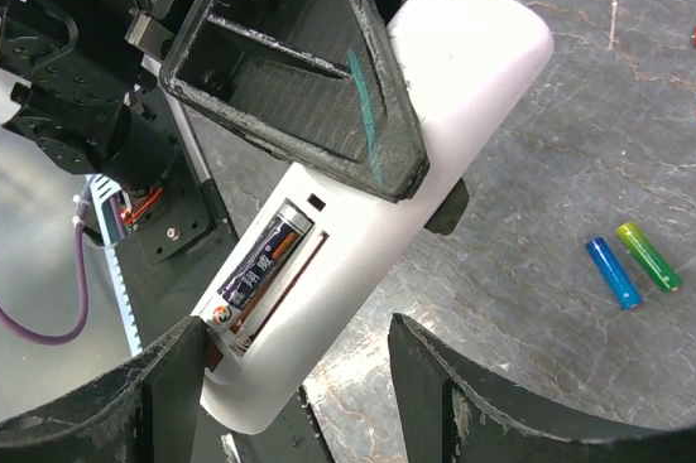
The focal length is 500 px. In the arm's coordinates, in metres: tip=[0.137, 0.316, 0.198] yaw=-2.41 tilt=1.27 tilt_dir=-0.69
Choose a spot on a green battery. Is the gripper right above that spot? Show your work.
Green battery: pixel (647, 255)
Where the gripper would land: (295, 324)
Error right in the image ≈ 0.130 m
Error up in the image ≈ 0.061 m
Image right, in the arm's axes = (cos(yaw), sin(yaw)) = (cos(-2.41), sin(-2.41)) = (-0.744, -0.668)
Image up, in the arm's axes = (-sin(yaw), cos(yaw)) = (0.668, -0.744)
Move = error right * image right + error up * image up = 0.130 * (-0.744, -0.668) + 0.061 * (0.668, -0.744) = (-0.056, -0.132) m
Goal = tip + move = (0.137, 0.316) + (-0.056, -0.132) = (0.081, 0.184) m
Distance to move = sqrt((-0.056)^2 + (-0.132)^2) = 0.143 m
Lined up (within 0.02 m)? 0.143 >= 0.02, so no
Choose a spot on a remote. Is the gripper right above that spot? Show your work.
Remote: pixel (444, 114)
Where the gripper would land: (295, 324)
Error right in the image ≈ 0.053 m
Error up in the image ≈ 0.040 m
Image right, in the arm's axes = (cos(yaw), sin(yaw)) = (cos(-2.41), sin(-2.41)) = (-0.744, -0.668)
Image up, in the arm's axes = (-sin(yaw), cos(yaw)) = (0.668, -0.744)
Move = error right * image right + error up * image up = 0.053 * (-0.744, -0.668) + 0.040 * (0.668, -0.744) = (-0.013, -0.065) m
Goal = tip + move = (0.137, 0.316) + (-0.013, -0.065) = (0.124, 0.251) m
Distance to move = sqrt((-0.013)^2 + (-0.065)^2) = 0.066 m
Lined up (within 0.02 m)? 0.066 >= 0.02, so no
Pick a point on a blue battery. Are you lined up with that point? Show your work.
Blue battery: pixel (613, 273)
Where the gripper would land: (295, 324)
Error right in the image ≈ 0.112 m
Error up in the image ≈ 0.054 m
Image right, in the arm's axes = (cos(yaw), sin(yaw)) = (cos(-2.41), sin(-2.41)) = (-0.744, -0.668)
Image up, in the arm's axes = (-sin(yaw), cos(yaw)) = (0.668, -0.744)
Move = error right * image right + error up * image up = 0.112 * (-0.744, -0.668) + 0.054 * (0.668, -0.744) = (-0.047, -0.115) m
Goal = tip + move = (0.137, 0.316) + (-0.047, -0.115) = (0.090, 0.201) m
Distance to move = sqrt((-0.047)^2 + (-0.115)^2) = 0.124 m
Lined up (within 0.02 m)? 0.124 >= 0.02, so no
